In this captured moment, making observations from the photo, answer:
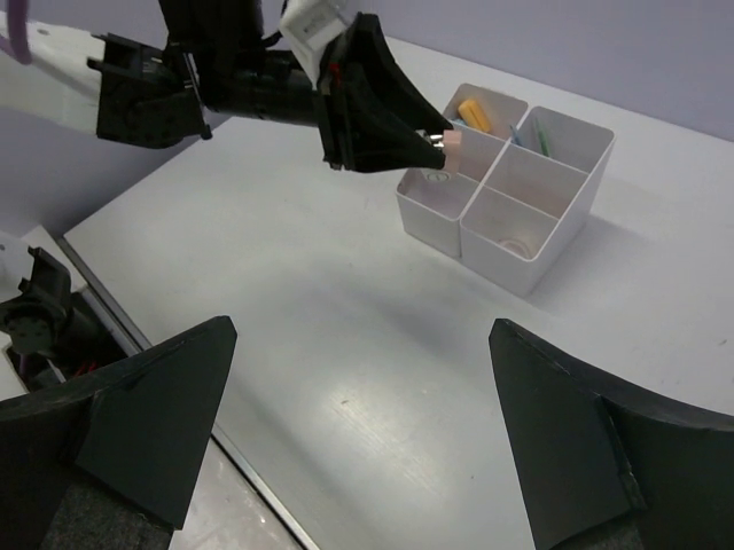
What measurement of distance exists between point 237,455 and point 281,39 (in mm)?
388

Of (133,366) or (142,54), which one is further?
(142,54)

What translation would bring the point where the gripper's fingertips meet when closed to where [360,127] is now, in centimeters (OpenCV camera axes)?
(-0.7, -13.3, 20.6)

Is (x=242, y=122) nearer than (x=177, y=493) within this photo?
No

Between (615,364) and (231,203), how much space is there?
1.820 feet

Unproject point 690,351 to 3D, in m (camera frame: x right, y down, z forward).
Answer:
(0.311, 0.079, 0.440)

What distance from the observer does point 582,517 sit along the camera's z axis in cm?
8.3

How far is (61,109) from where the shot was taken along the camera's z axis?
1.032 ft

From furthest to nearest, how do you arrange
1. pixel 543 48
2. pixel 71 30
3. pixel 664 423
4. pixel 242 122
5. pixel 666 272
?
pixel 242 122 > pixel 543 48 > pixel 666 272 > pixel 71 30 > pixel 664 423

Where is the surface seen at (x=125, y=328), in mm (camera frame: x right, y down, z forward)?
(-328, 74, 582)

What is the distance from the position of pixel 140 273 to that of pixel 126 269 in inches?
1.09

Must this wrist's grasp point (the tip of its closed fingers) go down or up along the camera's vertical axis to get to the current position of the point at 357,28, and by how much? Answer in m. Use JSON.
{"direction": "up", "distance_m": 0.198}

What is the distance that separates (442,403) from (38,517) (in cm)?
41.4

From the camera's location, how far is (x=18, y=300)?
438 mm

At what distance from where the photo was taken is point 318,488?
1.401 feet

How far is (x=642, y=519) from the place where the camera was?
2.61 inches

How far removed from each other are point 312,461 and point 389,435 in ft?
0.262

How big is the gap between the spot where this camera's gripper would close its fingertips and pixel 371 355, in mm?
357

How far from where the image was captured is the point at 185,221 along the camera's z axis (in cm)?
67.9

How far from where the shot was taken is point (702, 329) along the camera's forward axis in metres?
0.452

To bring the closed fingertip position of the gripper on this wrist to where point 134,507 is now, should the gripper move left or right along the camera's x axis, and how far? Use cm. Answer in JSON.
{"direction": "left", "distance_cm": 4.4}

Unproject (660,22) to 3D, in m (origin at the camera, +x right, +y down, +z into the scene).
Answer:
(0.356, -0.314, 0.559)

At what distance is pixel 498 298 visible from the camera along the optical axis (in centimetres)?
51.2

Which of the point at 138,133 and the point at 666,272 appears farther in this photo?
the point at 666,272

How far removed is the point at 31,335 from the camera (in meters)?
0.466

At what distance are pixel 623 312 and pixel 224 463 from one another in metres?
0.445

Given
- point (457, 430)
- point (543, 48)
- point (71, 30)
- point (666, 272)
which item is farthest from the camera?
point (543, 48)
